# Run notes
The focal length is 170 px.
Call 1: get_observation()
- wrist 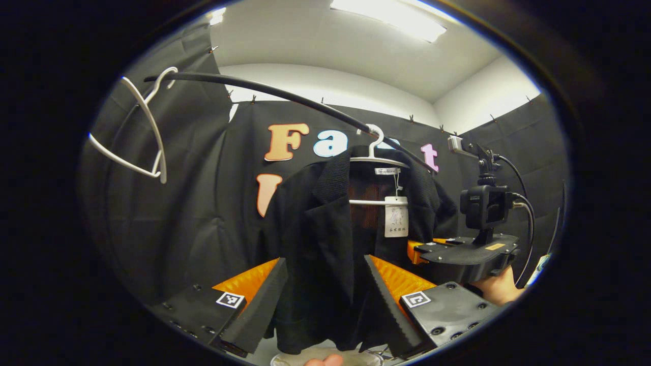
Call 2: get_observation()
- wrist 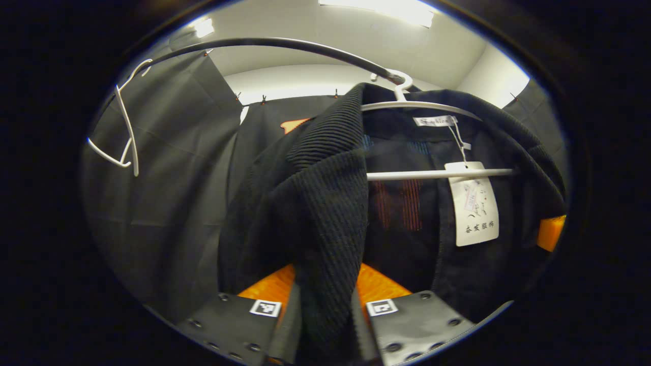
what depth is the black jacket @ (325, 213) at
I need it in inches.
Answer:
That's 3.3 inches.
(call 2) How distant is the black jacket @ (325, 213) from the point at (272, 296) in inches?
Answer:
About 2.5 inches, straight-line.
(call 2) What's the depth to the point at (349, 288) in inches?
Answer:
Around 2.9 inches.
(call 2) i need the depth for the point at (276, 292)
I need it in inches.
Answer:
About 2.9 inches.
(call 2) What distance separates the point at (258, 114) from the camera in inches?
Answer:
I'd say 40.2 inches.
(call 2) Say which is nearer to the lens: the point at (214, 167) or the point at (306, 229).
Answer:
The point at (306, 229) is closer to the camera.
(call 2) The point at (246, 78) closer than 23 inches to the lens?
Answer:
no
